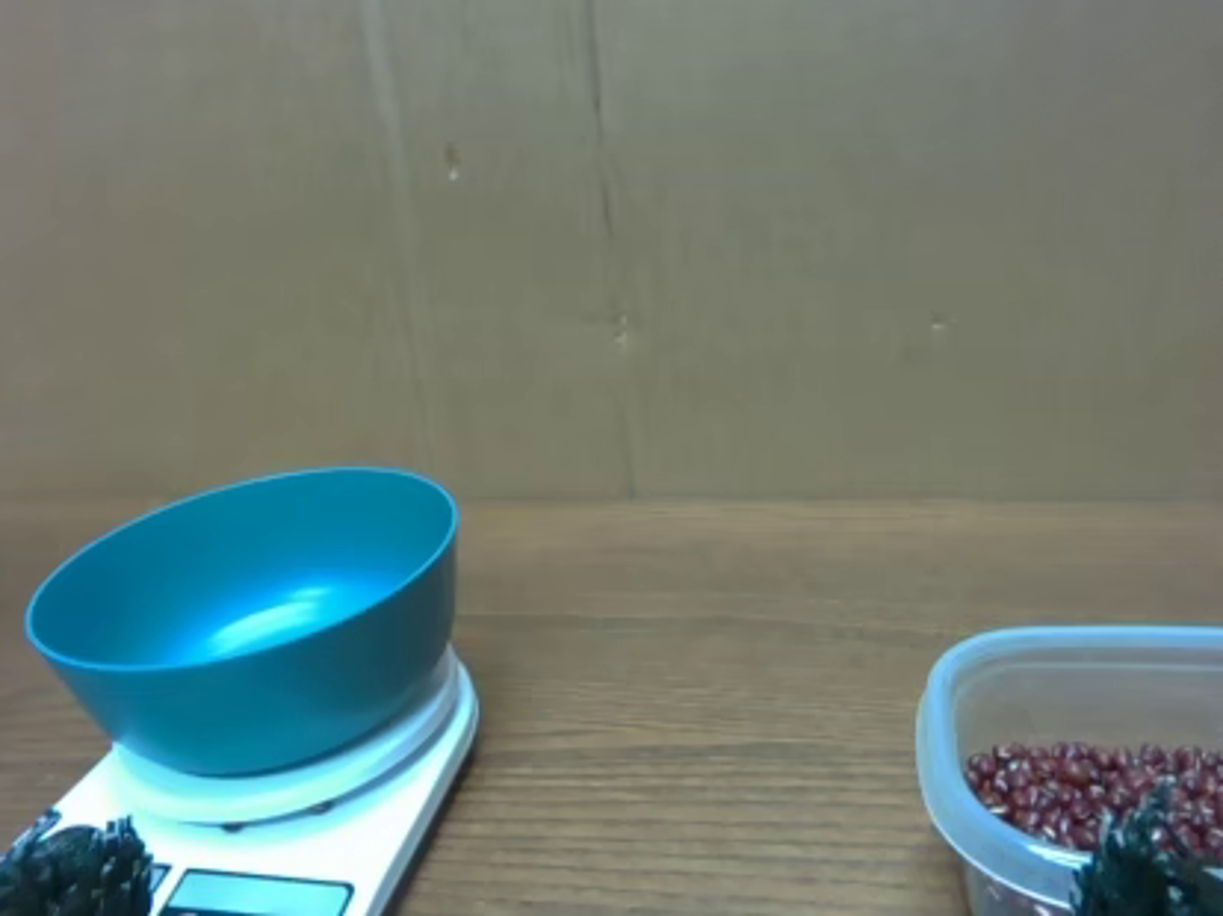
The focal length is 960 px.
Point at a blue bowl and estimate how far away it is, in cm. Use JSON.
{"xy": [243, 621], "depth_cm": 44.9}
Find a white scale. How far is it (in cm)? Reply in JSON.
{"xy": [282, 852], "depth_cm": 34.0}
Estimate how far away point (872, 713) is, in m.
0.413
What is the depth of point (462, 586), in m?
0.563
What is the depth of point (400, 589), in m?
0.338
